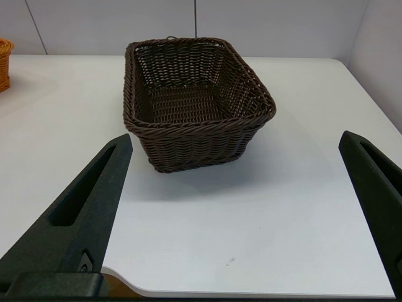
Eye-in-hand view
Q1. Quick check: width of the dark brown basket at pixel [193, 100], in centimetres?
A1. Somewhere near 20.0 centimetres.

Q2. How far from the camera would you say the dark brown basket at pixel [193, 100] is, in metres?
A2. About 0.537 metres from the camera.

